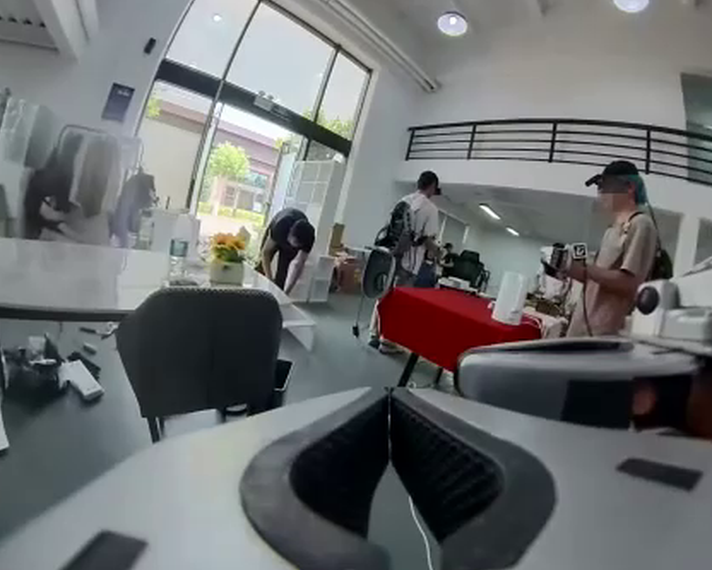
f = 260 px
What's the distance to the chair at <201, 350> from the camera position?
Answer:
0.60 m.
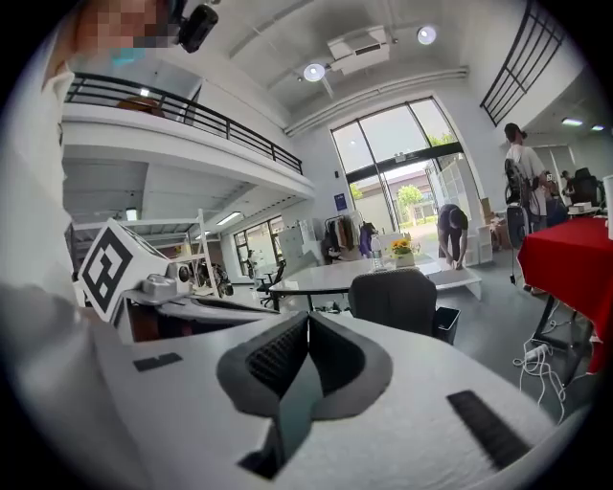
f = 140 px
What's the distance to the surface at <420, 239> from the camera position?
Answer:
3.36 m.
